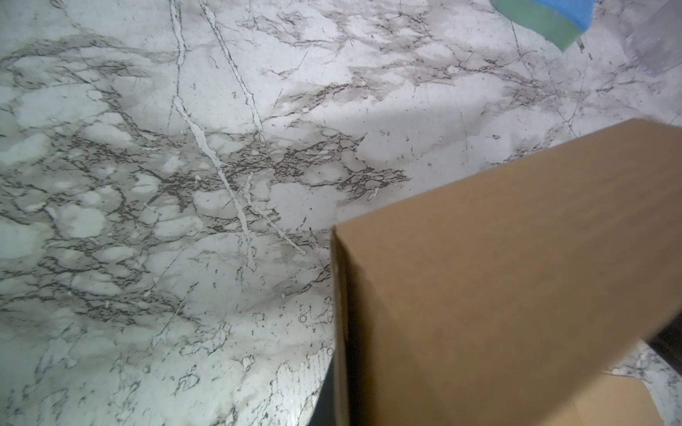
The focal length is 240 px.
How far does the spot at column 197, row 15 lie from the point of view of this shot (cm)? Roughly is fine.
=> Looks like 23 cm.
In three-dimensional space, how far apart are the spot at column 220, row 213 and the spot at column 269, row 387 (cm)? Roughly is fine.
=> About 13 cm.
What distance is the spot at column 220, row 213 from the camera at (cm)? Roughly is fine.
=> Close to 19 cm.
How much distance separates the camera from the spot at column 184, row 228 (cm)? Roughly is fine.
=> I'd say 18 cm.
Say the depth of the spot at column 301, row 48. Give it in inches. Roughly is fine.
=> Close to 9 in.
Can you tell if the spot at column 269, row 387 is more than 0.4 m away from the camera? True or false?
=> false
